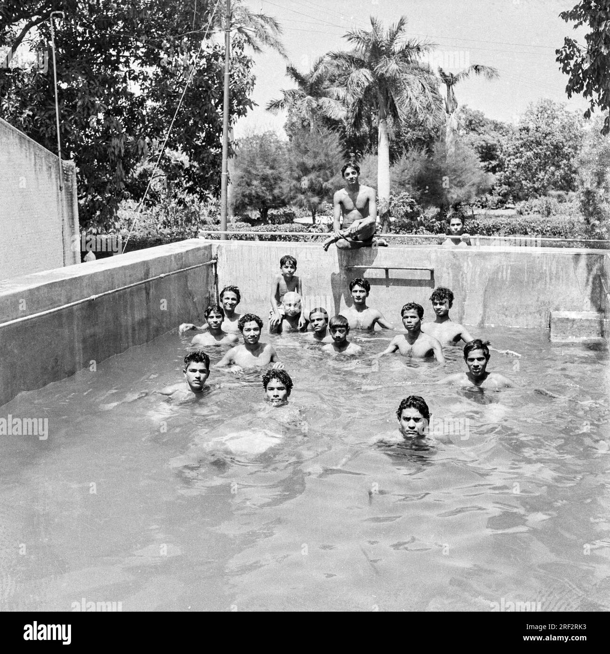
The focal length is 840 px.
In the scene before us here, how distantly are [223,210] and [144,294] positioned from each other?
9.86 meters

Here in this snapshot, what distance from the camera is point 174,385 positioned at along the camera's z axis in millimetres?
8070

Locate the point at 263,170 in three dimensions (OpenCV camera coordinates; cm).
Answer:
(-207, -775, 4147)

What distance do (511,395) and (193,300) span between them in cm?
554

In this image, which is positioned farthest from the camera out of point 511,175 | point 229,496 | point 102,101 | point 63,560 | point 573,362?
point 511,175

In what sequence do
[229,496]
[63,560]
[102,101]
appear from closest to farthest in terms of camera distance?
[63,560] → [229,496] → [102,101]

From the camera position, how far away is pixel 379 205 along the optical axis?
3591cm

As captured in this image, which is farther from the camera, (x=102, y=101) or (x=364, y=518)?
(x=102, y=101)

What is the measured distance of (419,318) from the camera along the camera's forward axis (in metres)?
9.60

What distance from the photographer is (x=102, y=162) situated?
2056 centimetres

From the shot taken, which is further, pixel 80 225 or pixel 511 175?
pixel 511 175

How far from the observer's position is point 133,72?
838 inches

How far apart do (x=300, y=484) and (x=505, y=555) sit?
5.53ft

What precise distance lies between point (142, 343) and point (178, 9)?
13.6m

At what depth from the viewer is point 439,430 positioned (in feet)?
23.4

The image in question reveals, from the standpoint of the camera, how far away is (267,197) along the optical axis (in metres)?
42.1

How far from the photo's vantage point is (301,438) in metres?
7.02

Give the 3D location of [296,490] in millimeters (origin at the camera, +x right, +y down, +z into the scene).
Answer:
(-61, 1168, 5996)

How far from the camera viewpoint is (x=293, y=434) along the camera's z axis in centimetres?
705

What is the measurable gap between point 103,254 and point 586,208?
16.4 meters

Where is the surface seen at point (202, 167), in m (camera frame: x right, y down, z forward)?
(-2.74, -4.25, 22.25)

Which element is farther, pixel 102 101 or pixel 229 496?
pixel 102 101

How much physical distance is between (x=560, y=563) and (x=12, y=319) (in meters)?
4.97
